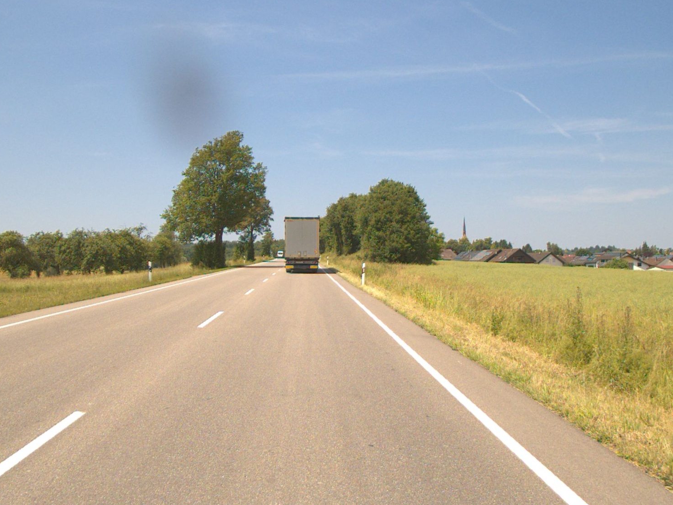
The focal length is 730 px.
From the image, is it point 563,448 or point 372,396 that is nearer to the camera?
point 563,448

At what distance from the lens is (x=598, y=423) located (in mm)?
6620

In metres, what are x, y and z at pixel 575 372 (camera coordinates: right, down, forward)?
(3.68, 1.76, 11.35)

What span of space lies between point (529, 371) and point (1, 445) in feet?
22.2

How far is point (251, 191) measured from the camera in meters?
74.7

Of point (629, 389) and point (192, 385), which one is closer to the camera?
point (192, 385)

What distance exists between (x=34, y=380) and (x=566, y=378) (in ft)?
21.8

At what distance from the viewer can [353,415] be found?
7.01 m

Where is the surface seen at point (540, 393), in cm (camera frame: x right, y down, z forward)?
(225, 148, 818)

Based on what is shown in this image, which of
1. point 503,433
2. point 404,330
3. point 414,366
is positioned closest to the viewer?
point 503,433

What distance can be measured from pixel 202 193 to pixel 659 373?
221ft

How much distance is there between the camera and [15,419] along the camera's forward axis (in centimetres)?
667

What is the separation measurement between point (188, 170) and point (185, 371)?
68196 mm

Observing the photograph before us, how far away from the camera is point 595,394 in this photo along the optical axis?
29.3ft

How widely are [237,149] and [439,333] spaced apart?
63.1 meters

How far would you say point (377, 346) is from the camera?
40.4 ft

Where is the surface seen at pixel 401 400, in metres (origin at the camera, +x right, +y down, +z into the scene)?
(0.68, 1.48, 7.75)

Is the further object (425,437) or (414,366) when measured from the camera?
(414,366)

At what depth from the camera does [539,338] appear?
47.1 ft

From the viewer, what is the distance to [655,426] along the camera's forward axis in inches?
270

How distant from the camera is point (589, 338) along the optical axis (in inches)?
485

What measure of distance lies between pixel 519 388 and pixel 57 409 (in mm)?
5097

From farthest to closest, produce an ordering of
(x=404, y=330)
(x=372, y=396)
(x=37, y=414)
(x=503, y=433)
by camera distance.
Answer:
(x=404, y=330), (x=372, y=396), (x=37, y=414), (x=503, y=433)
